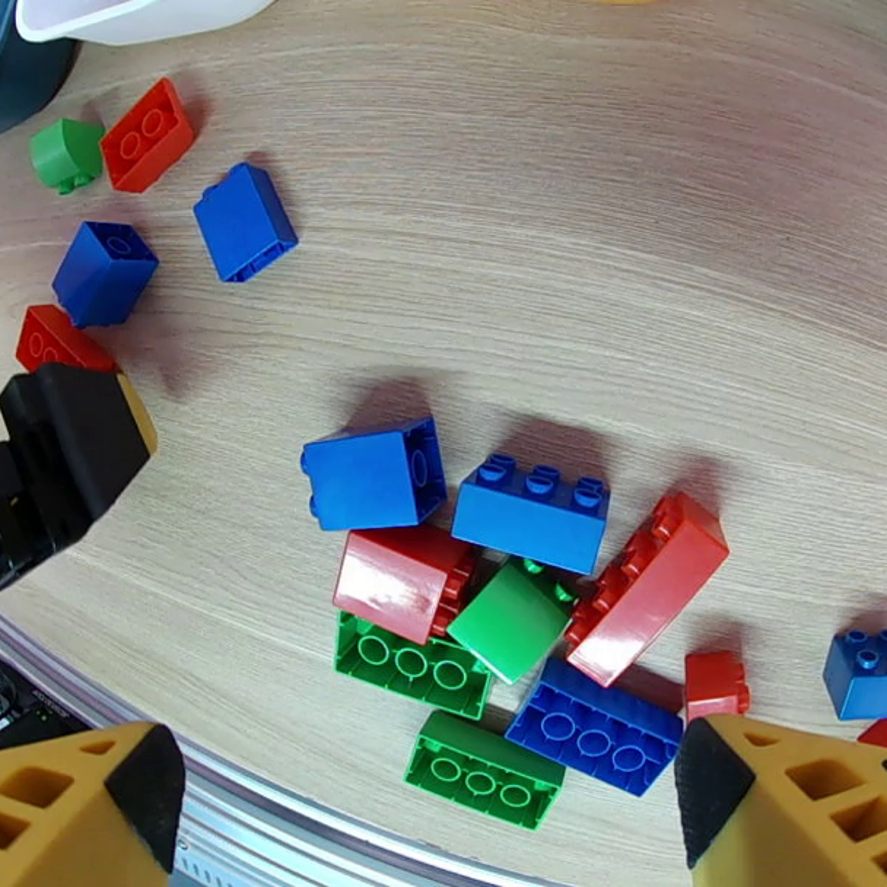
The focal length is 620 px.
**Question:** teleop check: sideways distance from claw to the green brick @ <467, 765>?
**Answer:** Right by 0.7 inches.

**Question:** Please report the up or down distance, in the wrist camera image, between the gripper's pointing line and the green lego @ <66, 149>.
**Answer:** Up by 4.5 inches.

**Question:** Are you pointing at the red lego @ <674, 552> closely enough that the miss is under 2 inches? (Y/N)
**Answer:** N.

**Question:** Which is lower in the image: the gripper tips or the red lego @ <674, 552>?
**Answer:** The gripper tips.

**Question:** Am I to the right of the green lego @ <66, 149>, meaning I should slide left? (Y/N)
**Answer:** Y.

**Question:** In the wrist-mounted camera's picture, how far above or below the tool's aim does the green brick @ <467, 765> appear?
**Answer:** Down by 5.3 inches.

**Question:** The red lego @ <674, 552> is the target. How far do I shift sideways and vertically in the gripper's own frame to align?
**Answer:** Right by 3.0 inches, then down by 0.8 inches.

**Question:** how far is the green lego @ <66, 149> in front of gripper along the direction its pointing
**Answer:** 8.7 inches.

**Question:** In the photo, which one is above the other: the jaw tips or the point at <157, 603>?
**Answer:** The point at <157, 603>.

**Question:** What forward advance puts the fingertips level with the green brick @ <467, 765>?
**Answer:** 3.6 inches.

